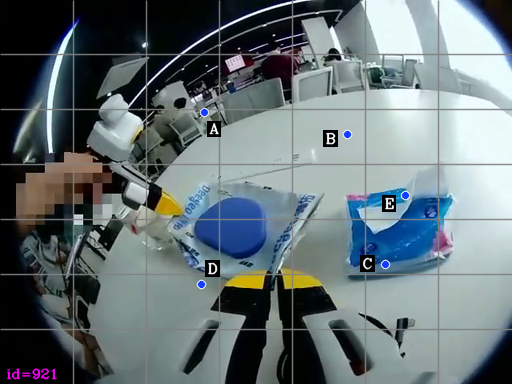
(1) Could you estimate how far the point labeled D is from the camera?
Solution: 21.1 cm.
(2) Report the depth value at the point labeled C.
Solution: 12.8 cm.
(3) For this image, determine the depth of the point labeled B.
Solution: 37.4 cm.
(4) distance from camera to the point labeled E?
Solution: 13.4 cm.
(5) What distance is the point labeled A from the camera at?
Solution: 329.5 cm.
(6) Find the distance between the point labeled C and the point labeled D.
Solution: 24.1 cm.
